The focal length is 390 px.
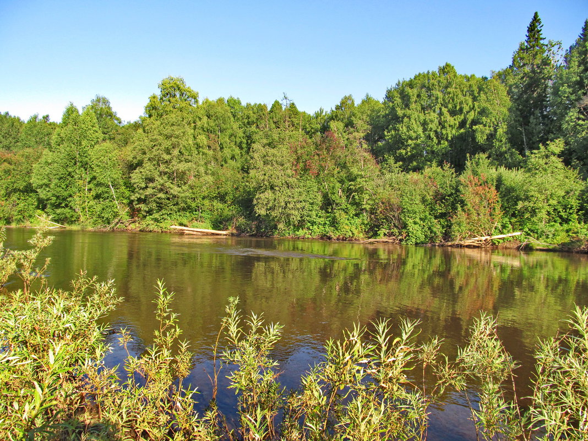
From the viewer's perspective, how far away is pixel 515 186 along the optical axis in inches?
1075

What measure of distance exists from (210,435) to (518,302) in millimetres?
11249

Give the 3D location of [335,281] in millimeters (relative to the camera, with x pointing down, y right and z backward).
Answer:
(2329, 1563, -14703)

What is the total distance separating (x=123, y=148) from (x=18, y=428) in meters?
51.5

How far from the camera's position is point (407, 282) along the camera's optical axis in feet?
49.2

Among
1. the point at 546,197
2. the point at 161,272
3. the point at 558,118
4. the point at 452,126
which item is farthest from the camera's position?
the point at 452,126

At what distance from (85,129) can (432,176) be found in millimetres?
37129

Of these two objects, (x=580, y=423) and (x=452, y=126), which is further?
(x=452, y=126)

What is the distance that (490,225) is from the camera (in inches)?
1076

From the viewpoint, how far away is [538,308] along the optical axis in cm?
1132

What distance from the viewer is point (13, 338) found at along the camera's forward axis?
12.9 feet

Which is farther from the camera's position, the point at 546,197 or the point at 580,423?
the point at 546,197

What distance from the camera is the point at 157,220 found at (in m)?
40.4

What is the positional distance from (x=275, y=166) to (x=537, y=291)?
24.1m

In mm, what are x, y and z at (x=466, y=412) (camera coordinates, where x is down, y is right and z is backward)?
(2836, 2540, -5695)

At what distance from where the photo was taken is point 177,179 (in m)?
40.5

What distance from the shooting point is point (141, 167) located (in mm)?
40344

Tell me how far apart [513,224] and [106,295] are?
28.9 metres

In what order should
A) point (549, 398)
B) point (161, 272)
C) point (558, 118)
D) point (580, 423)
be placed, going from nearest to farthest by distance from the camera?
1. point (580, 423)
2. point (549, 398)
3. point (161, 272)
4. point (558, 118)

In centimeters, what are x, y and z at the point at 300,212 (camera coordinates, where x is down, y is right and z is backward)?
(-74, 57, -3447)

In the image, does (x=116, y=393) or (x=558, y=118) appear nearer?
(x=116, y=393)

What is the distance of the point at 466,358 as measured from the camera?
4738 mm

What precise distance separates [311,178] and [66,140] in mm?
28020
